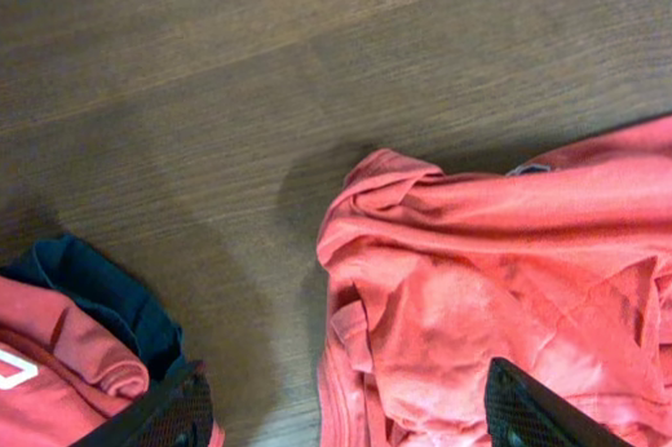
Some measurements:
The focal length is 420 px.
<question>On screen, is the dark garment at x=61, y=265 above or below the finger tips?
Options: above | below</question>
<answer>above</answer>
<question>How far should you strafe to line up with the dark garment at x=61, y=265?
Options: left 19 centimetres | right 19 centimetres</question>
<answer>left 19 centimetres</answer>
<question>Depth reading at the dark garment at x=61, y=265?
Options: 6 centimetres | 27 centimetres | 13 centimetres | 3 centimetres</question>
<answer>27 centimetres</answer>
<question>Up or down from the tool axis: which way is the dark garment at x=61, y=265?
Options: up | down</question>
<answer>down</answer>
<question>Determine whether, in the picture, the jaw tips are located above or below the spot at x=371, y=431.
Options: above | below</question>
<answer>above</answer>
